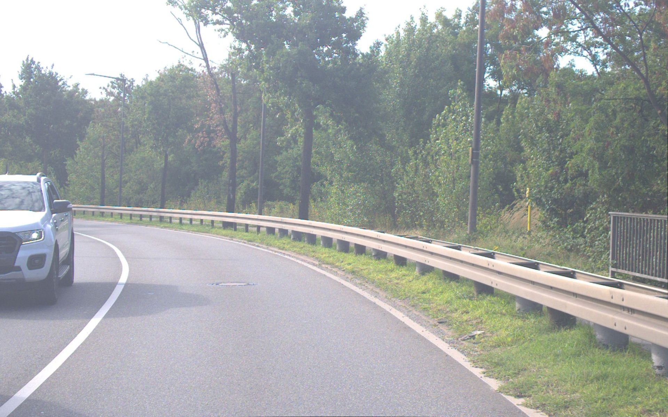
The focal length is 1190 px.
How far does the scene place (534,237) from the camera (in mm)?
25438

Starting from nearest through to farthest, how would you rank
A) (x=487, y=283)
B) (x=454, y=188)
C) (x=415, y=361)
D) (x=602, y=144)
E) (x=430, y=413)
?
(x=430, y=413)
(x=415, y=361)
(x=487, y=283)
(x=602, y=144)
(x=454, y=188)

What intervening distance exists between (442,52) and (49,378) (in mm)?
37850

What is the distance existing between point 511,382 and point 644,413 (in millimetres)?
1945

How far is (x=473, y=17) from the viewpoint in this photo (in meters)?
62.1

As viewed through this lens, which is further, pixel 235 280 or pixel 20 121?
pixel 20 121

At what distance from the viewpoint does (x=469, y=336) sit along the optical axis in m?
11.7

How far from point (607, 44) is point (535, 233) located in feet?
15.1

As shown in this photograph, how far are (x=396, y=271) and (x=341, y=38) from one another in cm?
1557

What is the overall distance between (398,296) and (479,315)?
3.73 meters

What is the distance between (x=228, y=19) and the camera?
33.4 metres

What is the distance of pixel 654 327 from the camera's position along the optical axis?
809cm

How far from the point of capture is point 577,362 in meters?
9.37

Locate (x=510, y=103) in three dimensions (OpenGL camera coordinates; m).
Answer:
(9.21, 5.17, -61.25)

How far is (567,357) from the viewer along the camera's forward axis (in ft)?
31.3

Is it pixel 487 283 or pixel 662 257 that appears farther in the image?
pixel 662 257

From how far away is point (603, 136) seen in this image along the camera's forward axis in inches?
804

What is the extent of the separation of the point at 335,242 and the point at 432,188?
45.1 feet

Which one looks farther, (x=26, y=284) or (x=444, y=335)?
(x=26, y=284)

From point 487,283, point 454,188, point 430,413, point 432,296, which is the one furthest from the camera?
point 454,188

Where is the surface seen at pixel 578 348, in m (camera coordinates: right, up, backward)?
(2.03, -1.18, -9.82)

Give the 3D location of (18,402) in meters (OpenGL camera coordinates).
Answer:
(-2.32, -1.46, -8.83)

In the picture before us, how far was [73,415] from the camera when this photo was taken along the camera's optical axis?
8.27m
